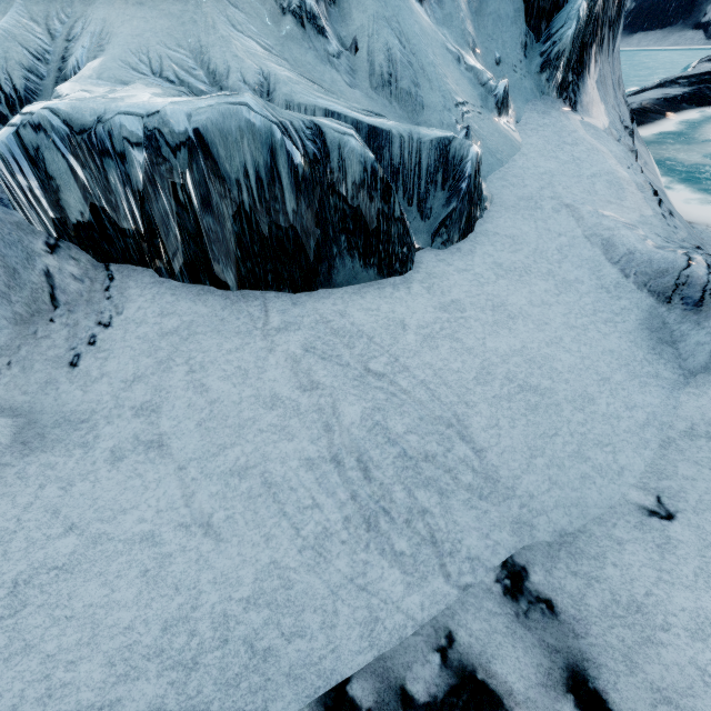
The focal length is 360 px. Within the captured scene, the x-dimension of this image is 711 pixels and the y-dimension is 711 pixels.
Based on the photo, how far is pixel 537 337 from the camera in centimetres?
366

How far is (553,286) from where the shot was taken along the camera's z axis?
13.7 feet

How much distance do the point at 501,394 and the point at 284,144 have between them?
2.71 meters

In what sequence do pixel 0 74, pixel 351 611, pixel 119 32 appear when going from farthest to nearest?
1. pixel 119 32
2. pixel 0 74
3. pixel 351 611

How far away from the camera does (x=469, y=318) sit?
12.0 ft

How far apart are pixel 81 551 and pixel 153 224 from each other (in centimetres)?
234

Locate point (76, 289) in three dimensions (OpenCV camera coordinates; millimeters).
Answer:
(-2342, -554, 2980)

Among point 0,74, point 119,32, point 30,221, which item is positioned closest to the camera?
point 30,221

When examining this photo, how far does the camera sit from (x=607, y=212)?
5.06 m

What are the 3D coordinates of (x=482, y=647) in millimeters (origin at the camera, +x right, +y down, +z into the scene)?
(765, 1754, 2139)

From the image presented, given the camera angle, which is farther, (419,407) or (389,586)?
(419,407)

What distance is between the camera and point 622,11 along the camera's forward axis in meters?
8.39

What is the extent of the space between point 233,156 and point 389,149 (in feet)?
6.45

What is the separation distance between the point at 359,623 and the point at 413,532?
0.65 meters

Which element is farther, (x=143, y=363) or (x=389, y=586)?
(x=143, y=363)

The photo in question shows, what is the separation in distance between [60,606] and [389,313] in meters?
3.08

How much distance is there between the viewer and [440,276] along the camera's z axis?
3.91 metres

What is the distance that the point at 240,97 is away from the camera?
8.08 ft

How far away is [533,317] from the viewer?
3.81 meters

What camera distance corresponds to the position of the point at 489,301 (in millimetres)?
3832

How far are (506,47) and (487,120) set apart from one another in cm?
207

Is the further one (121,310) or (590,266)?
(590,266)

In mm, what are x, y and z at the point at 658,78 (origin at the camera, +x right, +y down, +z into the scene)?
(14969, -13705, 17578)
